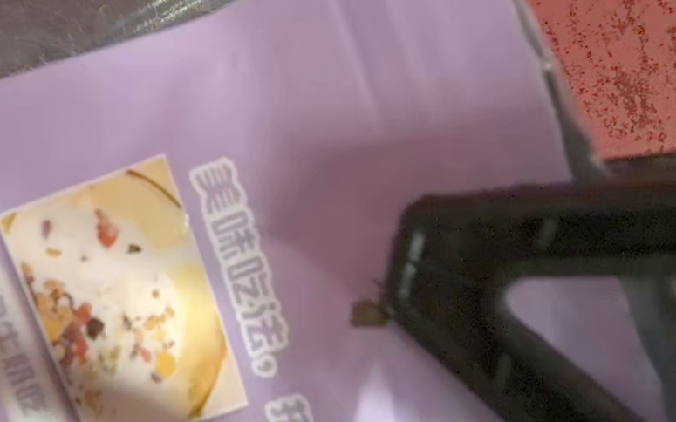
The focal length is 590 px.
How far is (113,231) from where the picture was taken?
9.1cm

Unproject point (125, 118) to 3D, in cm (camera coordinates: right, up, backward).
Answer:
(-3.6, 1.4, -9.4)

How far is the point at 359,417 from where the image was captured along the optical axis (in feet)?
0.321

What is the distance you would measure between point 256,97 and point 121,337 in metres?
0.043

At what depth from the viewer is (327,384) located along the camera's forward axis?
9.7cm

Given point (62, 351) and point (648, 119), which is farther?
point (648, 119)

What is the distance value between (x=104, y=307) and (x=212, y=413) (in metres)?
0.024

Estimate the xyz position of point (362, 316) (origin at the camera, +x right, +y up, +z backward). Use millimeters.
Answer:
(3, -16, -99)

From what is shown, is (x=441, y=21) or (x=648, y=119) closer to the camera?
(x=441, y=21)

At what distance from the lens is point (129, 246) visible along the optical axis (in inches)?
3.61

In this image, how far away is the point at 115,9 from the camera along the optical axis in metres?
0.353

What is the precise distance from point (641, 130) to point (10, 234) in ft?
1.733

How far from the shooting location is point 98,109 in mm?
93

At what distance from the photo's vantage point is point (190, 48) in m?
0.097

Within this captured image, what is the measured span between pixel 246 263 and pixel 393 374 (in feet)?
0.098

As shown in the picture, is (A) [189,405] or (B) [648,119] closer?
(A) [189,405]

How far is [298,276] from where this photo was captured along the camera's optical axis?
98 mm

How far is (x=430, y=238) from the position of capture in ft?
0.258

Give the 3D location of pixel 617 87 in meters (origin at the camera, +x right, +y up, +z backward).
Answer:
(0.222, 0.093, -0.534)

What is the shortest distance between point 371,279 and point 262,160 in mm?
26
